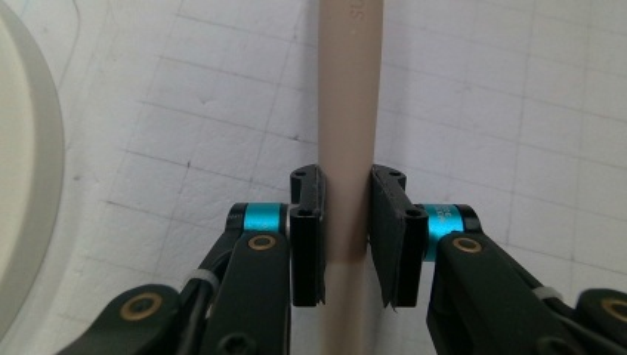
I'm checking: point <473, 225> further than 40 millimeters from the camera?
yes

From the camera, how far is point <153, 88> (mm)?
Around 122 millimeters.

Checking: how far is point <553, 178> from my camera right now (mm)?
I'd estimate 120 millimeters.

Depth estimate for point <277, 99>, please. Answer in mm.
I'd estimate 123 millimeters.

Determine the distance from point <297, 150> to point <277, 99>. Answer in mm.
I get 21 millimeters.

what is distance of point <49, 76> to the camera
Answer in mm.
Its depth is about 121 millimeters.

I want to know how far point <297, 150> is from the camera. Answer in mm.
Maybe 119 millimeters.

